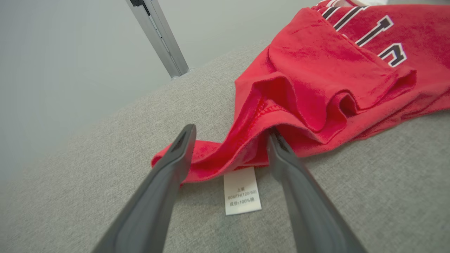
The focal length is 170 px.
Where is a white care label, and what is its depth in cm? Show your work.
Position in the image: (243, 202)
Edges: (224, 194), (257, 188)
Span in pixels = sqrt((257 - 224)**2 + (194 - 188)**2) = 34 px
True span ~ 2.6 cm
Distance from the camera = focal length * true span / span in pixels = 170 * 2.6 / 34 = 13.0 cm
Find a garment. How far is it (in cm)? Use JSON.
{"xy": [347, 76], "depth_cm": 16.9}
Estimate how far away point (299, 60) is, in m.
0.196
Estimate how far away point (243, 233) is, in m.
0.113
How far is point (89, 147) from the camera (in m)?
0.231
